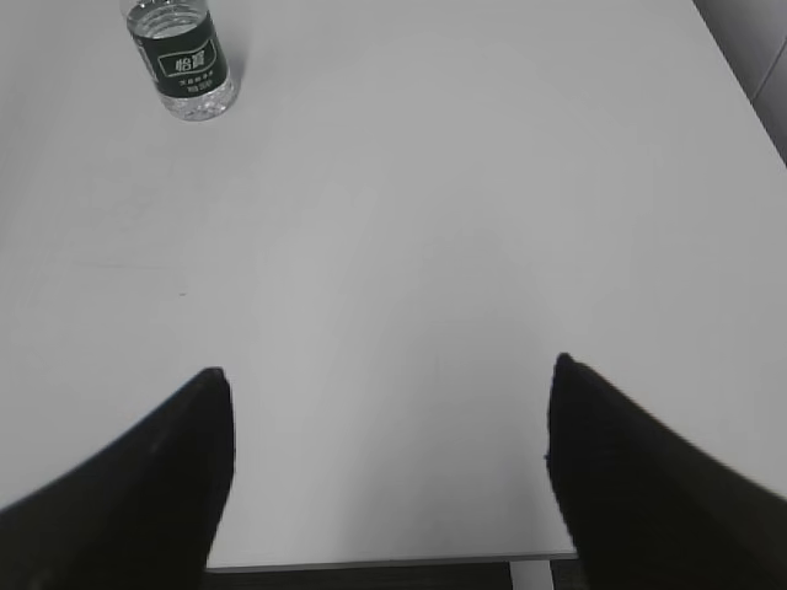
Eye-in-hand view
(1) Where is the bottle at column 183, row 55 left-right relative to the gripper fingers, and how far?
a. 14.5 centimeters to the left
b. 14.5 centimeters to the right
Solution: a. 14.5 centimeters to the left
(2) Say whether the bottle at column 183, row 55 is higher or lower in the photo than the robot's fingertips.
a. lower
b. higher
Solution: b. higher
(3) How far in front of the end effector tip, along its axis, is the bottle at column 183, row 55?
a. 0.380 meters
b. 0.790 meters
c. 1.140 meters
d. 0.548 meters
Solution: a. 0.380 meters
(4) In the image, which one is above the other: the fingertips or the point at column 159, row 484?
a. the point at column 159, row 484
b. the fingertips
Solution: b. the fingertips
